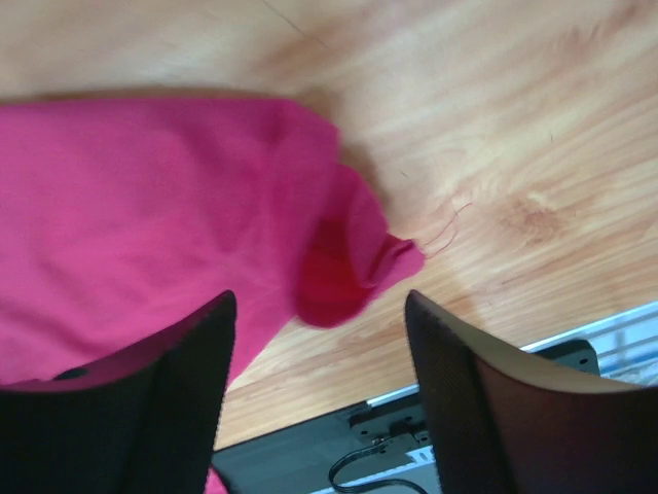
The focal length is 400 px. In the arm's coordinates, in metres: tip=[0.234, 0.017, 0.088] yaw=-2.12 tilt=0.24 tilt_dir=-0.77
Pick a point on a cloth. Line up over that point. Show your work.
Cloth: pixel (145, 206)
Where the gripper would land: (316, 213)
Gap right in the image ≈ -0.089 m
Gap up in the image ≈ -0.002 m
Image right, in the arm's axes = (cos(yaw), sin(yaw)) = (cos(-2.12), sin(-2.12)) = (-0.522, -0.853)
Image up, in the arm's axes = (-sin(yaw), cos(yaw)) = (0.853, -0.522)
Move = gap right × image right + gap up × image up = -0.089 × (-0.522, -0.853) + (-0.002) × (0.853, -0.522) = (0.045, 0.077) m
New position = tip + move = (0.234, 0.017) + (0.045, 0.077) = (0.279, 0.094) m
Length of the move = √(0.045² + 0.077²) = 0.089 m
Lined up before moving (within 0.02 m)? 0.089 ≥ 0.02, so no
